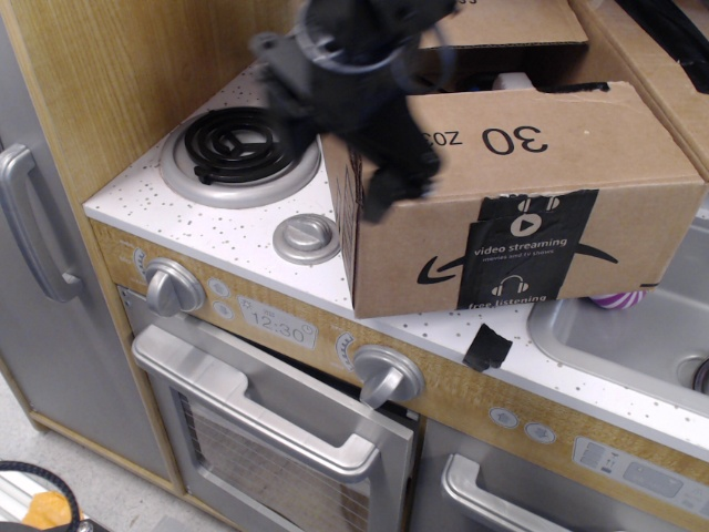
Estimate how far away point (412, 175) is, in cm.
30.5
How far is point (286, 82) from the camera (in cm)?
31.5
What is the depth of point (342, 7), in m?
0.23
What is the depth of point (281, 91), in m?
0.32
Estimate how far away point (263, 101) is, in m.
0.32
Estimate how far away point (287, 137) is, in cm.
34.7
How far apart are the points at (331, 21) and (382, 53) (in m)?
0.02
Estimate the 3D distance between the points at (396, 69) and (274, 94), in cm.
6.4
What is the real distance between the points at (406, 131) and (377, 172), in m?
0.02
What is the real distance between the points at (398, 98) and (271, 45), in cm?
6.2
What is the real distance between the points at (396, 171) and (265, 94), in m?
0.07
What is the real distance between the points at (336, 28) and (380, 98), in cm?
5.5
